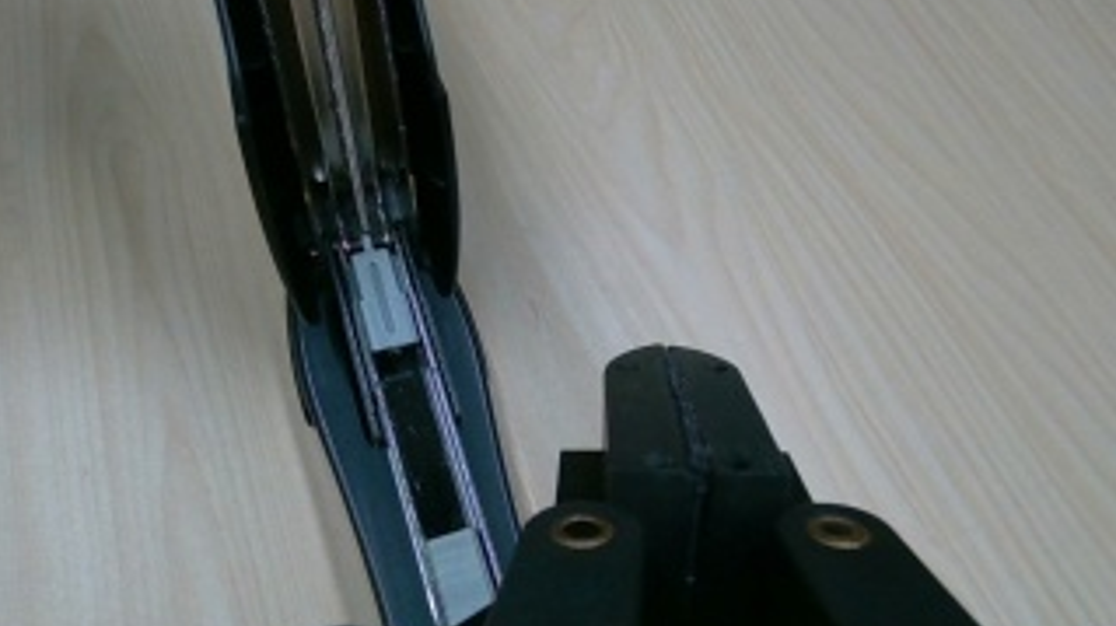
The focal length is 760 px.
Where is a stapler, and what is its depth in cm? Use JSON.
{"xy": [334, 75], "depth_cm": 17.9}
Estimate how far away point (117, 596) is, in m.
0.19
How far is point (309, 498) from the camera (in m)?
0.21
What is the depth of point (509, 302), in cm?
25.1
